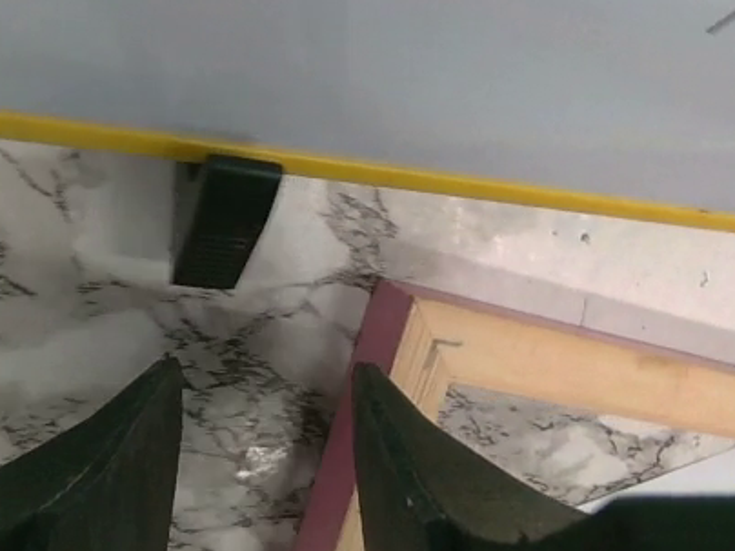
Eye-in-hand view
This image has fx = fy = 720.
(1) If you measured straight from pixel x=361, y=233 to pixel x=157, y=470 with a ruler, what would you get (centimetres)?
Solution: Straight line: 7.0 cm.
(2) is pixel x=466, y=348 nearer to camera compared to pixel x=15, y=420
Write 1 for yes and 0 for no.
Solution: 0
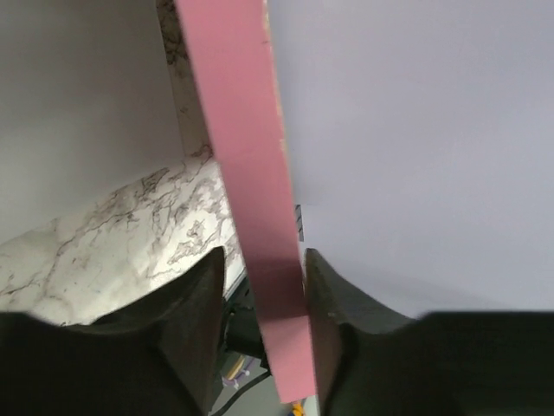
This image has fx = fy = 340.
(3) If you measured straight from pixel x=323, y=133 to pixel x=434, y=239 with a ruler, what would you get (centimetres)?
Solution: Straight line: 28.9 cm.
(4) is pixel x=479, y=81 nearer to camera compared to pixel x=175, y=42
Write 1 for yes and 0 for no.
Solution: 0
